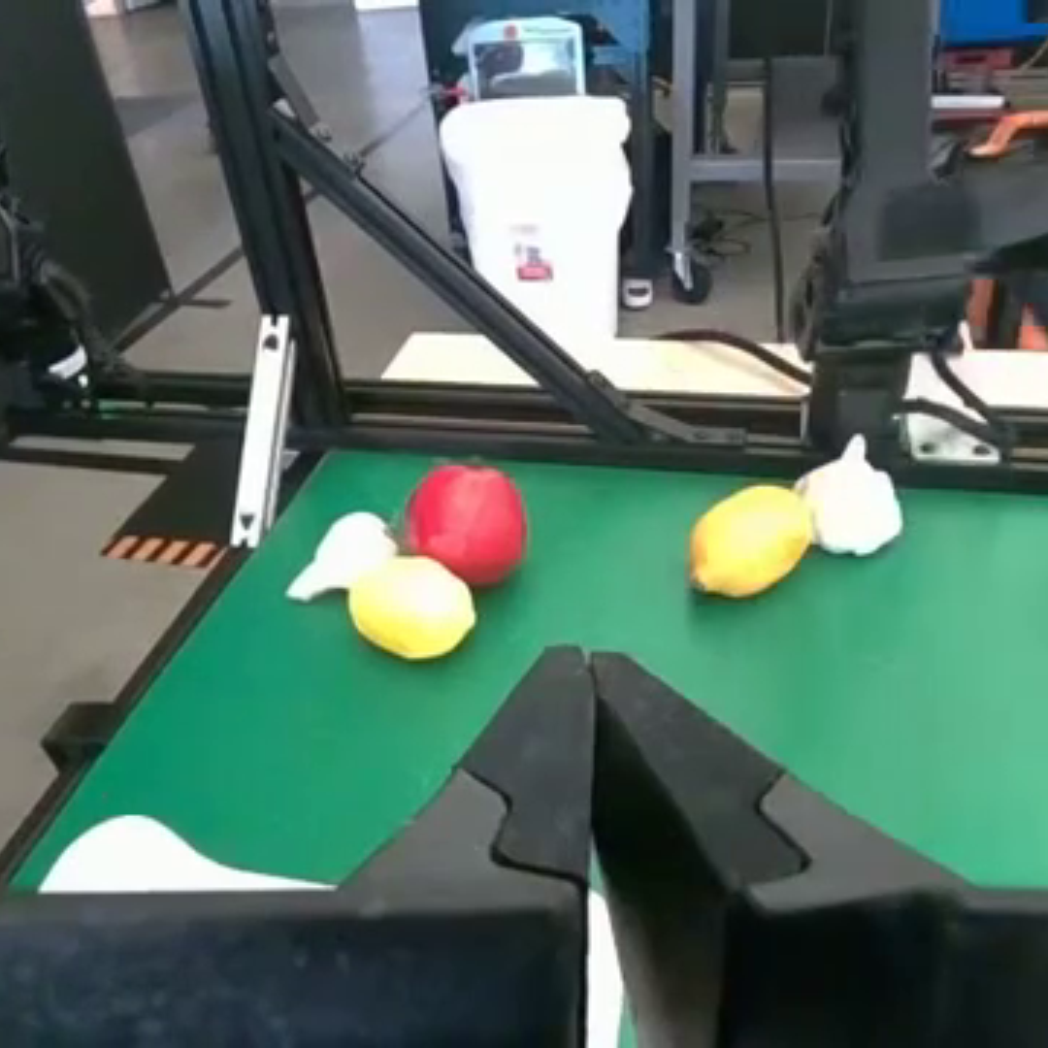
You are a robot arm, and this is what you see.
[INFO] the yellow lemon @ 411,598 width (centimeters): 6.4
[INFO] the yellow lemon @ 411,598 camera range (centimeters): 48.0
